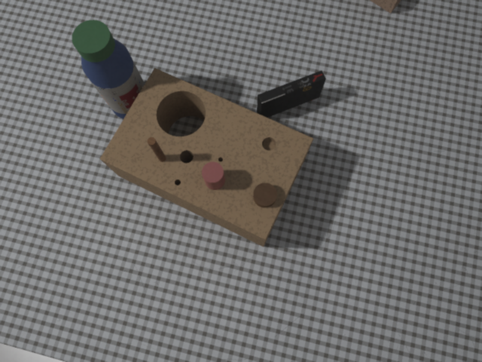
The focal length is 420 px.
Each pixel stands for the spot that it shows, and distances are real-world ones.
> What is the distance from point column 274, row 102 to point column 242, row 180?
3.6 inches
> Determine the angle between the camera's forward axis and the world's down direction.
15°
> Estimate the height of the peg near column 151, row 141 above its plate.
1.7 inches
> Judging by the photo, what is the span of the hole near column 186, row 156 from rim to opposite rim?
0.5 inches
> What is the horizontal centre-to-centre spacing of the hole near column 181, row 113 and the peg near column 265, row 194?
4.2 inches
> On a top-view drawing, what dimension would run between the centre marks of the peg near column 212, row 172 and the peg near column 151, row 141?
2.0 inches
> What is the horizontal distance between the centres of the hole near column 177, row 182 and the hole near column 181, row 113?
2.5 inches
